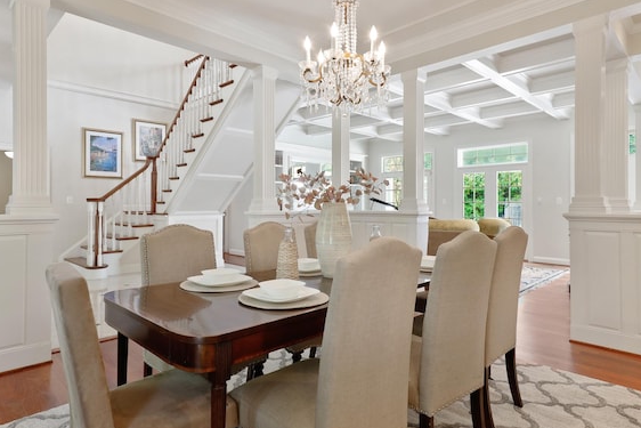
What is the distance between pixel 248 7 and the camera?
350 cm

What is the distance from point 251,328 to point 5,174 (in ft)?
21.9

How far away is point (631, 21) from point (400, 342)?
162 inches

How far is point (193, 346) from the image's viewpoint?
1.16 m

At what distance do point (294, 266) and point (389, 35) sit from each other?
3.10 m

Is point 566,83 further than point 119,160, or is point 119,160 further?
point 119,160

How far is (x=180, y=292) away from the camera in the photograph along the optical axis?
1.73 metres

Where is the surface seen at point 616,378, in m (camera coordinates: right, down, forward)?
(1.89, 1.05, 2.56)

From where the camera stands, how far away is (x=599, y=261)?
3.09 m

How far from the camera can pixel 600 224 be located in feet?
10.0

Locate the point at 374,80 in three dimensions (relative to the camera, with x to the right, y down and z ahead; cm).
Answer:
(39, -96, 285)

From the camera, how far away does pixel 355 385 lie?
1.18 metres

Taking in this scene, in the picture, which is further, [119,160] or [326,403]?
[119,160]

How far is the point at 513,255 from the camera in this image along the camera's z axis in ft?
6.43

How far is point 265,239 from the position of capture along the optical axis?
2519 millimetres

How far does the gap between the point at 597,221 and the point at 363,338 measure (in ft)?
9.07

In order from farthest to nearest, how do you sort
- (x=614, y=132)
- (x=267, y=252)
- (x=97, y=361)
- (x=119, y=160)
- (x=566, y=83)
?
(x=119, y=160) > (x=566, y=83) > (x=614, y=132) > (x=267, y=252) > (x=97, y=361)

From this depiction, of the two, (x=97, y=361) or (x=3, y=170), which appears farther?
(x=3, y=170)

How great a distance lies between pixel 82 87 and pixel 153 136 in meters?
1.33

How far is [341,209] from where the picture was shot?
2051 millimetres

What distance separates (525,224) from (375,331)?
7740 mm

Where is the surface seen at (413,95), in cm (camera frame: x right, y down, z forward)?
(99, -126, 423)

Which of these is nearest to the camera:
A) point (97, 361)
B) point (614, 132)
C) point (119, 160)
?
point (97, 361)
